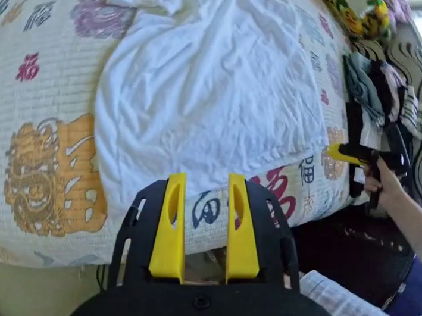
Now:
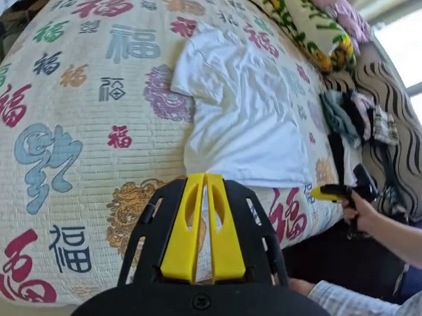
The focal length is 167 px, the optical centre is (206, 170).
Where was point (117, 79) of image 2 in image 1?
[50, 3]
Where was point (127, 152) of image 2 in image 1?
[31, 84]
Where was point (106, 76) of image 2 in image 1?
[40, 3]
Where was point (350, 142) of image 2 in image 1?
[372, 118]
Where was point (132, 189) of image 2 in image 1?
[28, 132]
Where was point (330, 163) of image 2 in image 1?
[343, 136]
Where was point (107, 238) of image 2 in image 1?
[4, 193]
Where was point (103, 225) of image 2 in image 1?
[2, 177]
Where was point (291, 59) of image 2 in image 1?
[312, 6]
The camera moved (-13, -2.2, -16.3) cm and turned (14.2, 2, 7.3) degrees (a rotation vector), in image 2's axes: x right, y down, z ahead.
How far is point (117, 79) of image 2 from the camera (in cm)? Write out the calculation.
Match in image 1: (50, 3)
Lens distortion: too large to triangulate
Depth ≈ 33.9 cm
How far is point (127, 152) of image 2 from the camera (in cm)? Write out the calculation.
Match in image 1: (31, 84)
Lens distortion: too large to triangulate
Depth ≈ 32.8 cm
